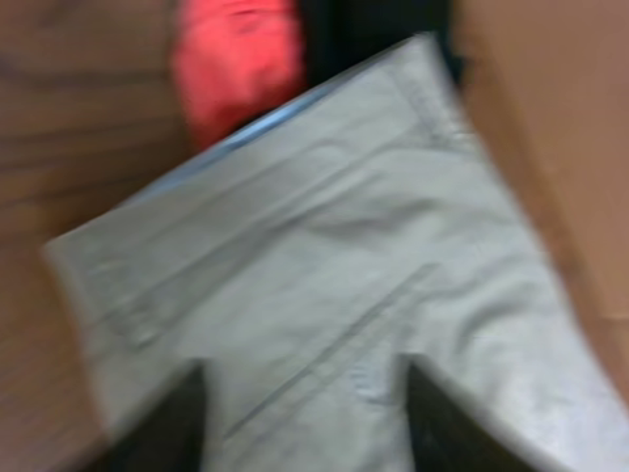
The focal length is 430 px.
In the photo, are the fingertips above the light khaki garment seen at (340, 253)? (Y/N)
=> N.
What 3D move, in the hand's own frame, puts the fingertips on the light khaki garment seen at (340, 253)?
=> 18 mm right, then 25 mm down, then 116 mm forward.
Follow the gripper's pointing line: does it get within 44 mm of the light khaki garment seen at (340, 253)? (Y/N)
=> Y.
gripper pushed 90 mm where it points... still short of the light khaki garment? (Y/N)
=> Y.
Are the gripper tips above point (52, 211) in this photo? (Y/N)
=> N.
